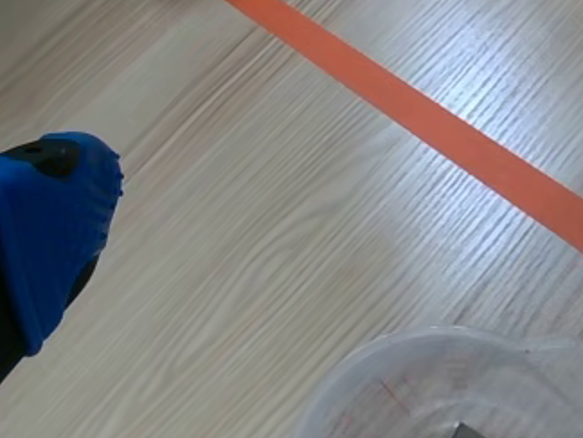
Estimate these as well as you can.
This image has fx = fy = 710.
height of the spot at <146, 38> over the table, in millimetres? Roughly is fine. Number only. 0
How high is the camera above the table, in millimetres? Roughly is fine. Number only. 291
